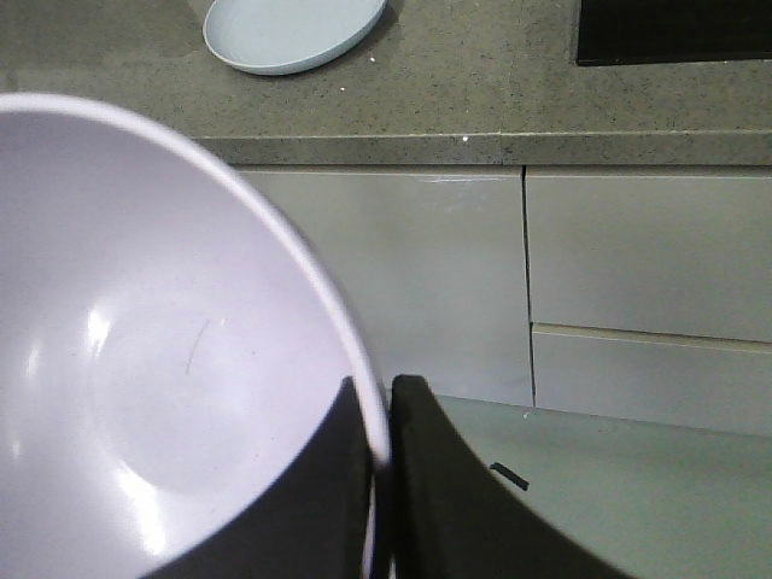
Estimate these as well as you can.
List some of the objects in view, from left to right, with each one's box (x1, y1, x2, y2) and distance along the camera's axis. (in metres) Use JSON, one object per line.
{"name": "white plate", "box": [204, 0, 386, 75], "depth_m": 0.698}
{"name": "small black object", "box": [490, 462, 530, 491], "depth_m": 1.172}
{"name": "black cooktop", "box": [577, 0, 772, 66], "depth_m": 0.573}

